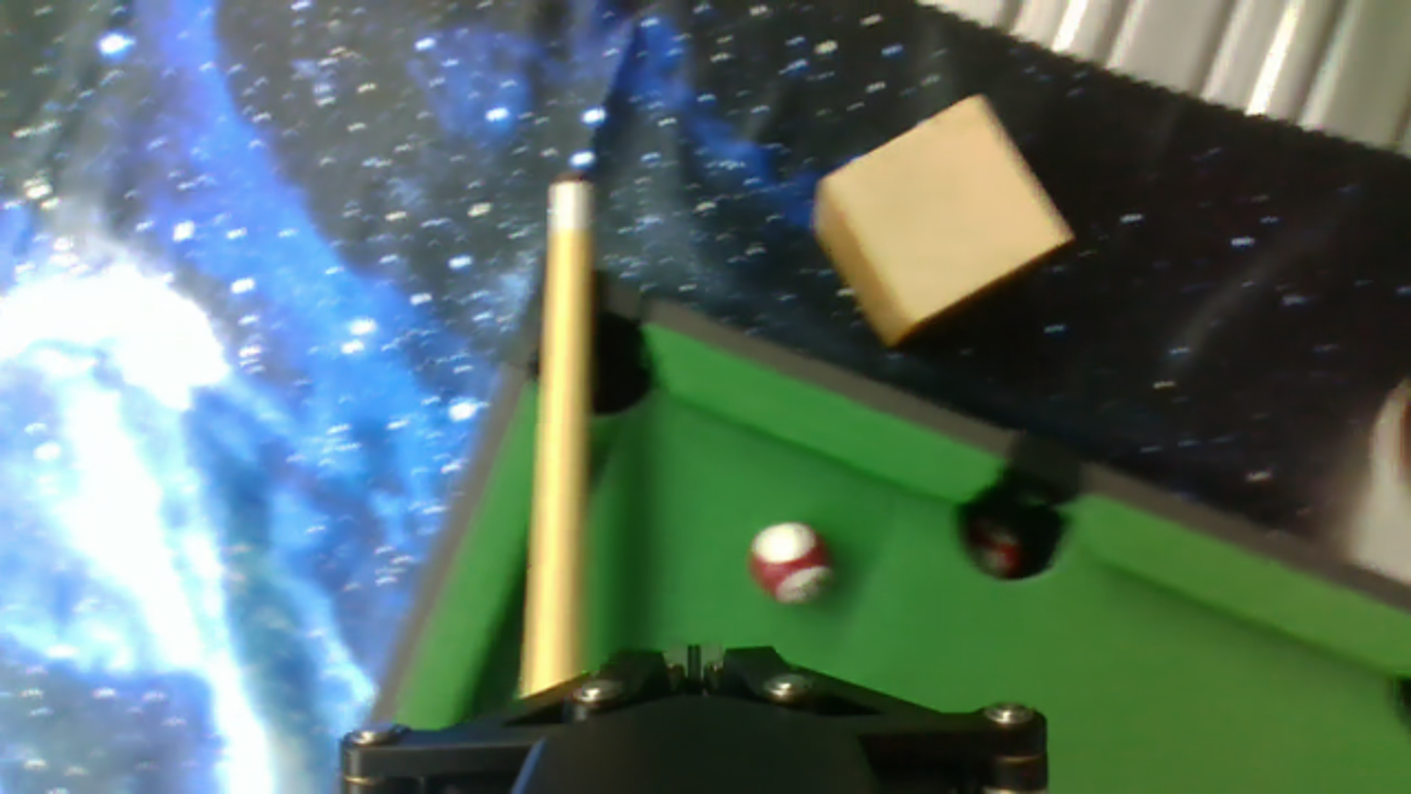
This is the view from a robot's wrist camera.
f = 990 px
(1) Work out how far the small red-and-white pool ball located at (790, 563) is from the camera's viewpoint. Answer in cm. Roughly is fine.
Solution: 30 centimeters
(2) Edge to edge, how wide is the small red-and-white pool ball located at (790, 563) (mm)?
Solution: 26 millimeters
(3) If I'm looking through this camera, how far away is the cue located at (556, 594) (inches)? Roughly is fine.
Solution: 12 inches
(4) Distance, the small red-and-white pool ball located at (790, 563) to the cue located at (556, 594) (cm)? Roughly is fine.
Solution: 7 centimeters
